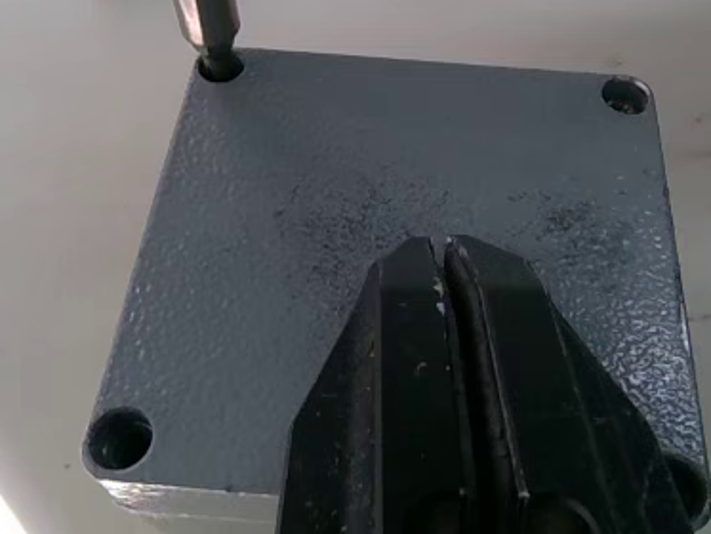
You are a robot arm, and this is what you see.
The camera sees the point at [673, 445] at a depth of 3.8 inches.
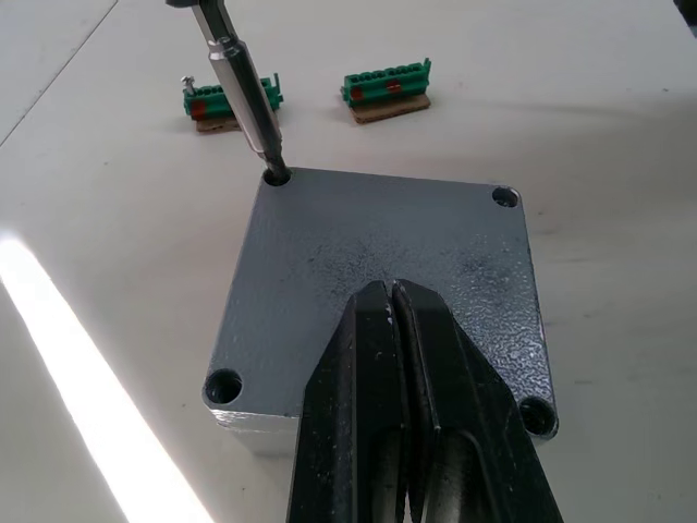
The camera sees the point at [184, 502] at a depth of 4.9 inches.
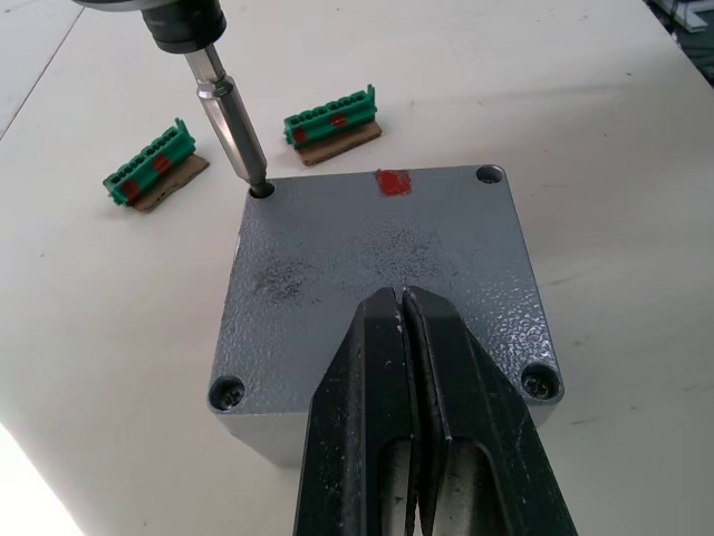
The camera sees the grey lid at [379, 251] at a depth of 4.4 inches.
